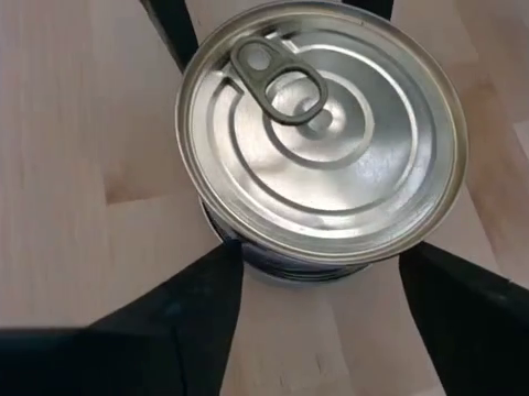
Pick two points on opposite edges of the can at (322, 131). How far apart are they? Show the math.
True size ≈ 8.6 cm
Endpoints: (196, 188), (446, 77)
Size in the image = √((446 - 196)² + (188 - 77)²) = 274 px
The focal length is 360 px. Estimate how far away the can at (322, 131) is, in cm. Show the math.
Distance = focal length · true size / size in the image = 360 · 8.6 / 274 = 11.3 cm
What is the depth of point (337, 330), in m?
0.18
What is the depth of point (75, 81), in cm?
20.0
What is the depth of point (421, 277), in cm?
9.1
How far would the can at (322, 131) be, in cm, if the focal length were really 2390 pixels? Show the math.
Distance = focal length · true size / size in the image = 2390 · 8.6 / 274 = 75.0 cm
